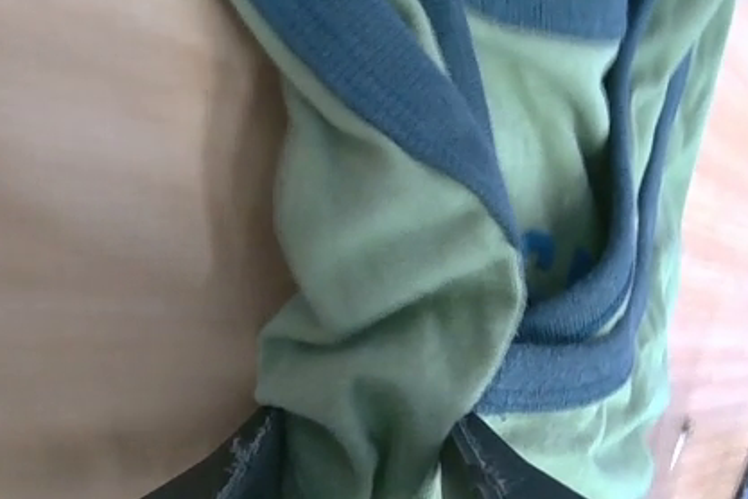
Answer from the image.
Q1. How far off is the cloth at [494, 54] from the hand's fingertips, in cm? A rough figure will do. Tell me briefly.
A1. Distance from the claw tips to the cloth at [494, 54] is estimated at 9 cm.

